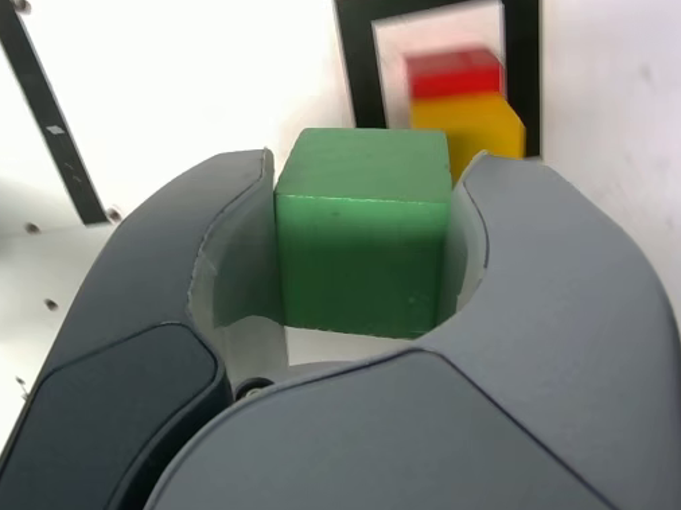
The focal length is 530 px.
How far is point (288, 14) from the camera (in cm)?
26.9
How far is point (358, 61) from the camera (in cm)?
27.5
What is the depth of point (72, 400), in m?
0.066
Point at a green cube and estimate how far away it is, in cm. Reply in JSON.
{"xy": [361, 193], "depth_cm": 11.3}
